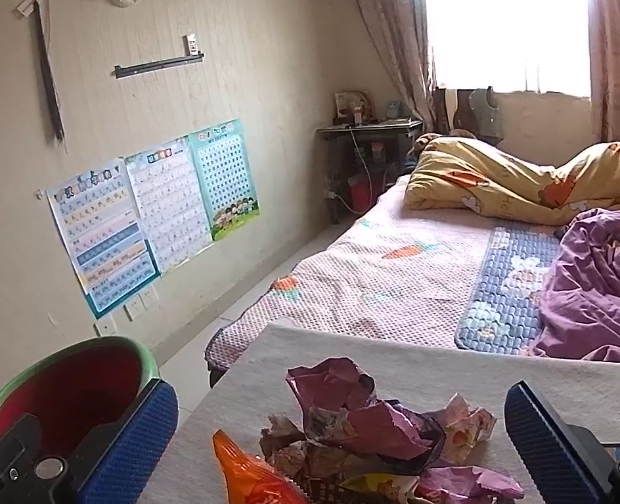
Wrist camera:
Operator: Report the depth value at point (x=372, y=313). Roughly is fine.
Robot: About 1.11 m
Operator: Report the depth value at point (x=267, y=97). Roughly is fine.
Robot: About 2.33 m
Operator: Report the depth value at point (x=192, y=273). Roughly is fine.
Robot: About 1.98 m
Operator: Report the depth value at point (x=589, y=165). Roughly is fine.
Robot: About 1.35 m
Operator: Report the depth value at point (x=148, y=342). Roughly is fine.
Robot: About 1.75 m
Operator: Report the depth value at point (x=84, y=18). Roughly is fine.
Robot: About 1.27 m
